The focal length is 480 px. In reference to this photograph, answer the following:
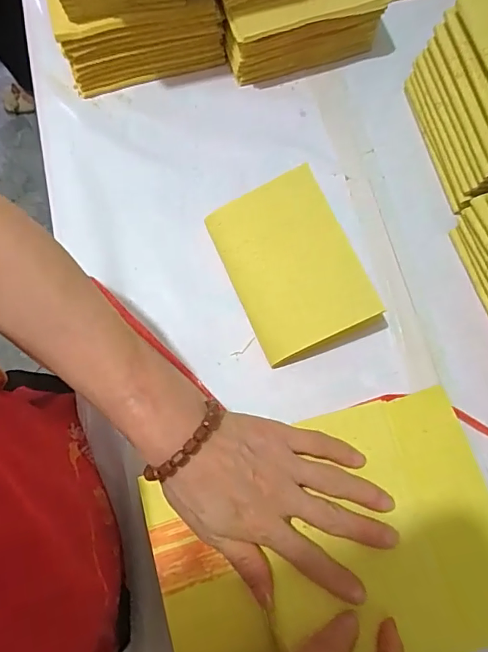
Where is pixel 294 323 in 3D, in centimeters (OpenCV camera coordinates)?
(4.6, -0.2, 44.3)

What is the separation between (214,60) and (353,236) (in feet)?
0.847

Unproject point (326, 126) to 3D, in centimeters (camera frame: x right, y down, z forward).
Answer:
(9.0, -21.7, 52.8)

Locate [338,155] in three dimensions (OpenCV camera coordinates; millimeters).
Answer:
(100, -181, 516)

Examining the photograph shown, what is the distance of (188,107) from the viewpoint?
0.534 m

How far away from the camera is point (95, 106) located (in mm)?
539

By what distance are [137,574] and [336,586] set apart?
0.177 metres

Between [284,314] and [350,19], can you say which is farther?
[350,19]

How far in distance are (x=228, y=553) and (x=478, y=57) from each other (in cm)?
45.9

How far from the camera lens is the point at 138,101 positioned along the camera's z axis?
542 mm

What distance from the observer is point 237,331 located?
45.7 centimetres

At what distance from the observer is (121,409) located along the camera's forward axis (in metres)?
0.285

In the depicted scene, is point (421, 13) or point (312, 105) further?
point (421, 13)

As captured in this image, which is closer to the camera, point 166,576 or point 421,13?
point 166,576

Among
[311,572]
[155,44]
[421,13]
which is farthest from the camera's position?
[421,13]

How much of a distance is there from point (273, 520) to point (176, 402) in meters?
0.093

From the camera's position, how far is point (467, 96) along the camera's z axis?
0.452 m

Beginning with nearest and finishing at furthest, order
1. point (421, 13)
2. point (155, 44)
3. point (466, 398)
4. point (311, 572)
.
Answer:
1. point (311, 572)
2. point (466, 398)
3. point (155, 44)
4. point (421, 13)

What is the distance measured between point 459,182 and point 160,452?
0.386 m

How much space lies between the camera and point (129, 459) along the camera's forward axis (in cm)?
41.7

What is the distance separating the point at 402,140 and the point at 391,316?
0.654ft

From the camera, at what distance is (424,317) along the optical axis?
1.521 feet

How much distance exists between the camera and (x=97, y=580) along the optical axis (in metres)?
0.270
